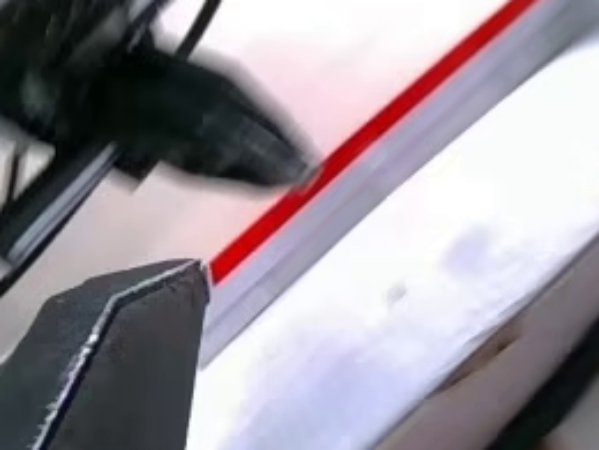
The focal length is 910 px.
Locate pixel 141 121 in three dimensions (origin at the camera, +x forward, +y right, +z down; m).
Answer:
(0.236, -0.039, -0.026)

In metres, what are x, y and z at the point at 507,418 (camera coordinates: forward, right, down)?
(0.179, 0.042, 0.039)

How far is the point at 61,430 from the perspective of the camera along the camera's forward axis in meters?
0.064

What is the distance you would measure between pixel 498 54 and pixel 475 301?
0.131m

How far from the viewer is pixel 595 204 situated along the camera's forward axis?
6.82 inches

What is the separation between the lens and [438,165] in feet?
0.916

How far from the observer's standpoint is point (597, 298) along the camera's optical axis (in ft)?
0.563

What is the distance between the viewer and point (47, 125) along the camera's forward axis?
24.0cm

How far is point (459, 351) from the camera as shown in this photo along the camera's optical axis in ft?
0.551

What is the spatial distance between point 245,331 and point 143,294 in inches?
7.89

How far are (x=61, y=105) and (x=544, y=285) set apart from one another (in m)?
0.133

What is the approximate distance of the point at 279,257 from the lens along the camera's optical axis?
290mm

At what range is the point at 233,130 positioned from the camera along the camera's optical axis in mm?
226

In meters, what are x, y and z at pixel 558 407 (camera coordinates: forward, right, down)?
(0.176, 0.052, 0.036)

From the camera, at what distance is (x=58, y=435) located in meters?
0.064
